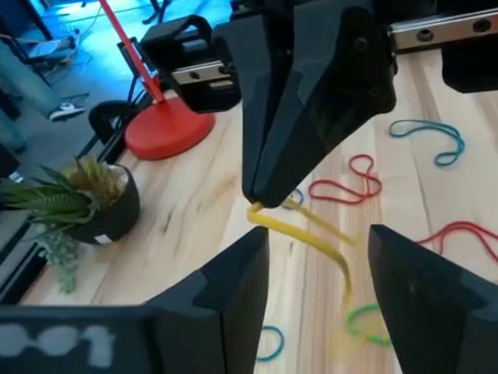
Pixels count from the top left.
[INFO] fingertip plane to the potted plant @ [83, 202]: 9.9in
[INFO] left/right shift for the potted plant @ [83, 202]: Left 9.1in
